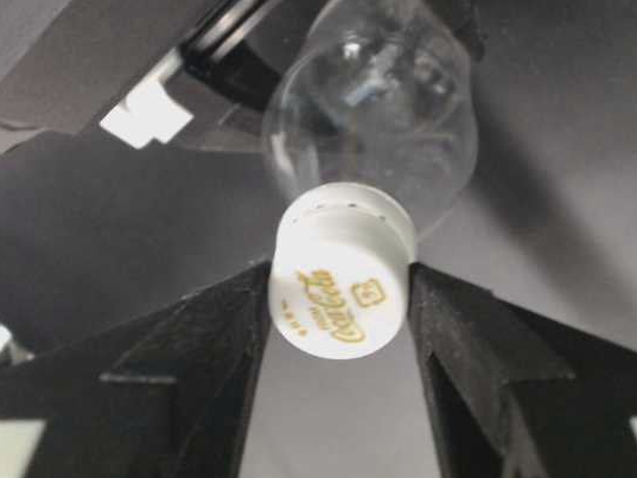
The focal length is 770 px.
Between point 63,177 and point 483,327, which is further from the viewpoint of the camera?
point 63,177

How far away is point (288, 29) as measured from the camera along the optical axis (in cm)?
33.1

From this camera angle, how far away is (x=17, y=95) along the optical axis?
150 mm

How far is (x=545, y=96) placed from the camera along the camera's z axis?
0.323m

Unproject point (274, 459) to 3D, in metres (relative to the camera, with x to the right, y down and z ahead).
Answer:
(-0.027, 0.134, 0.466)

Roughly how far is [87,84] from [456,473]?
0.102 m

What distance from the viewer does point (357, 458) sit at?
0.450 m

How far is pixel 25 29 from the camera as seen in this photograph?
0.141 metres

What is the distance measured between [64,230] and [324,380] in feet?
0.529

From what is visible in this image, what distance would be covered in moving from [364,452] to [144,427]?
38.0 centimetres

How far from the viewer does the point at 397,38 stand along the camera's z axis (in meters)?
0.220

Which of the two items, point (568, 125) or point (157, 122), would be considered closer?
point (157, 122)

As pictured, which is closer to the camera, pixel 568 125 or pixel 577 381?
pixel 577 381

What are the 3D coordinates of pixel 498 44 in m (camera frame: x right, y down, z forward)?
(0.074, -0.080, 0.317)

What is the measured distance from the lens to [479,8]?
31.2 centimetres

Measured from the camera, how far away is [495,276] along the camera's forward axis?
370mm

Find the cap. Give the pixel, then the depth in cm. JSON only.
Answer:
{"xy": [341, 288], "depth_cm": 15.3}

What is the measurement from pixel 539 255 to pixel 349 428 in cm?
15.5
